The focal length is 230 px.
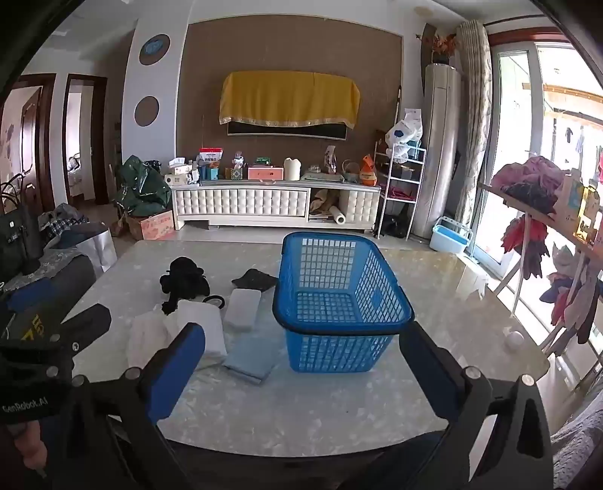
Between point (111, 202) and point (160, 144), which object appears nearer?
point (160, 144)

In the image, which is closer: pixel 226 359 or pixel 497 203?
pixel 226 359

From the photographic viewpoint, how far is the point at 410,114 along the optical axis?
1.445 m

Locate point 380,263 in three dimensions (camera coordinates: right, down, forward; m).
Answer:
(0.126, 0.008, 0.359)

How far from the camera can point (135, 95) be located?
1345 mm

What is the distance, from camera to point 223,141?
1710mm

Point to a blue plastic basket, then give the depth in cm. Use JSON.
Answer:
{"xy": [339, 298], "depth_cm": 46.3}

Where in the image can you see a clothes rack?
[565,231]

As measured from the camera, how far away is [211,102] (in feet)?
5.046

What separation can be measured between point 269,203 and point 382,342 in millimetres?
1551

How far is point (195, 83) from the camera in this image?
143.4 centimetres

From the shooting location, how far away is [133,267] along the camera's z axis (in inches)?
20.03

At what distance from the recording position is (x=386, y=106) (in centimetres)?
161.6

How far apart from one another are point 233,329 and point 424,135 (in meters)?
1.976

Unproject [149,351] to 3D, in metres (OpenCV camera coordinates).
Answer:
(-0.259, 0.156, 0.303)

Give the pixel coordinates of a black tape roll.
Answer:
[212,298]

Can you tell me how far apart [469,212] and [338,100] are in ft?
4.814

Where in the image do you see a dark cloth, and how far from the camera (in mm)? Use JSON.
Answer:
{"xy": [254, 281], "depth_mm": 500}

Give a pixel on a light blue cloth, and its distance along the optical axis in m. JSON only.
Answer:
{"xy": [250, 358], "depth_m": 0.328}

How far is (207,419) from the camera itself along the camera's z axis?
227mm

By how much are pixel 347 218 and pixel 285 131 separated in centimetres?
87.9

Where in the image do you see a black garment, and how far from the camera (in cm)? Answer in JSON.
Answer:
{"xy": [182, 283], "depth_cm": 42.1}

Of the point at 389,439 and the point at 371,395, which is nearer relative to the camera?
the point at 389,439
